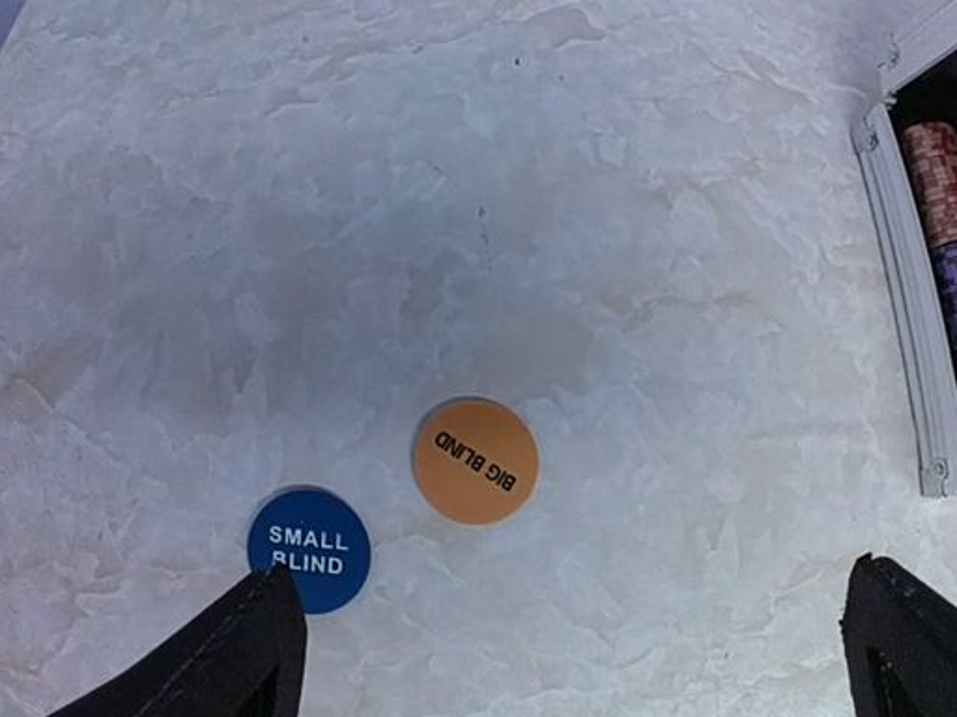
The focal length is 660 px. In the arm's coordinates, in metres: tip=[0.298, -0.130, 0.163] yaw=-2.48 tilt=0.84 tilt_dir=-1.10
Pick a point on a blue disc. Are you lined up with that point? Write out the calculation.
Blue disc: at (309, 533)
Going straight down, the gripper lands at: (487, 561)
Offset right in the picture ~ -0.069 m
Offset up in the picture ~ 0.008 m
Picture right, in the arm's axes = (cos(yaw), sin(yaw)) = (cos(-2.48), sin(-2.48)) = (-0.789, -0.614)
Picture up, in the arm's axes = (-sin(yaw), cos(yaw)) = (0.614, -0.789)
Move = offset right * picture right + offset up * picture up = -0.069 * (-0.789, -0.614) + 0.008 * (0.614, -0.789) = (0.059, 0.036) m
Target = tip + move = (0.298, -0.130) + (0.059, 0.036) = (0.357, -0.094) m
Distance to move = sqrt(0.059**2 + 0.036**2) = 0.069 m
Lined up (within 0.02 m)? 0.069 >= 0.02, so no
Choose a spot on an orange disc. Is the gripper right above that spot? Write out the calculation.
Orange disc: at (475, 449)
Going straight down, the gripper lands at: (487, 561)
Offset right in the picture ~ -0.005 m
Offset up in the picture ~ 0.044 m
Picture right, in the arm's axes = (cos(yaw), sin(yaw)) = (cos(-2.48), sin(-2.48)) = (-0.789, -0.614)
Picture up, in the arm's axes = (-sin(yaw), cos(yaw)) = (0.614, -0.789)
Move = offset right * picture right + offset up * picture up = -0.005 * (-0.789, -0.614) + 0.044 * (0.614, -0.789) = (0.031, -0.032) m
Target = tip + move = (0.298, -0.130) + (0.031, -0.032) = (0.329, -0.162) m
Distance to move = sqrt(0.031**2 + (-0.032)**2) = 0.045 m
Lined up (within 0.02 m)? 0.045 >= 0.02, so no
